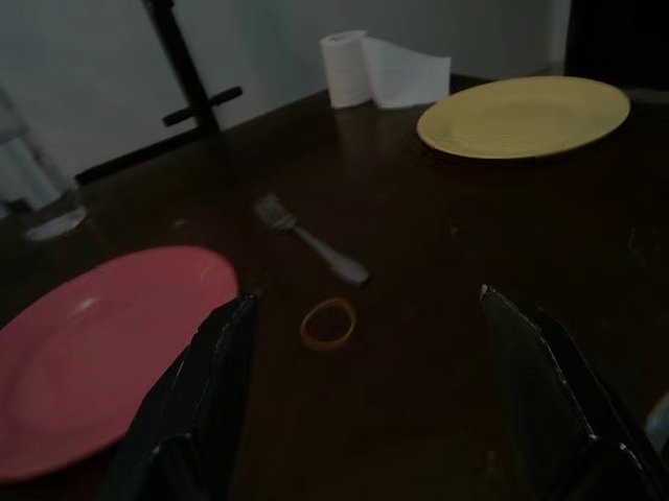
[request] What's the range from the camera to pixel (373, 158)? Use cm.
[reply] 49.5
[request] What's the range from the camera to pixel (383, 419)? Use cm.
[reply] 22.6
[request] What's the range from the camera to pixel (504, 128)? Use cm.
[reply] 47.4
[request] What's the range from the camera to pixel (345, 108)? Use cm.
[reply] 67.6
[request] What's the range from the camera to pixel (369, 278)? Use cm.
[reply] 32.1
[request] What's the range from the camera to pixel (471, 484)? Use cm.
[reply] 18.8
